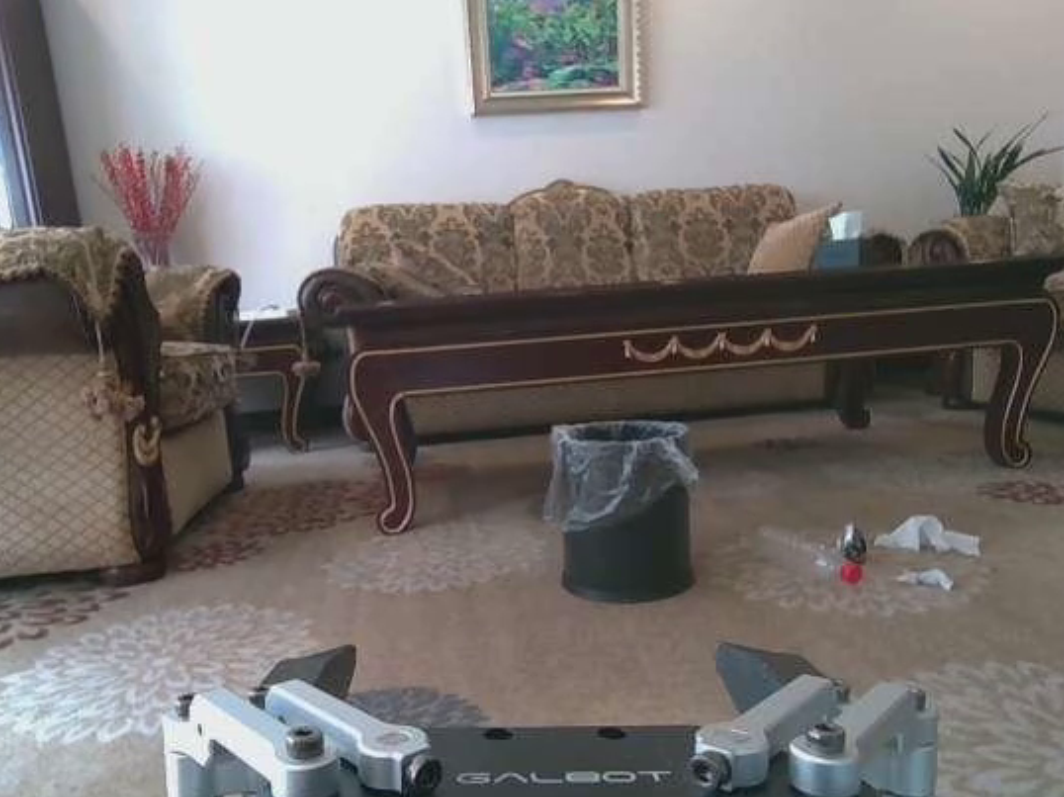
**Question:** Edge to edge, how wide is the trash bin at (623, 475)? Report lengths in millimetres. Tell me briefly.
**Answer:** Close to 231 mm.

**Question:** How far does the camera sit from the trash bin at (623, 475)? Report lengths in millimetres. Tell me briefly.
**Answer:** It's 1192 mm away.

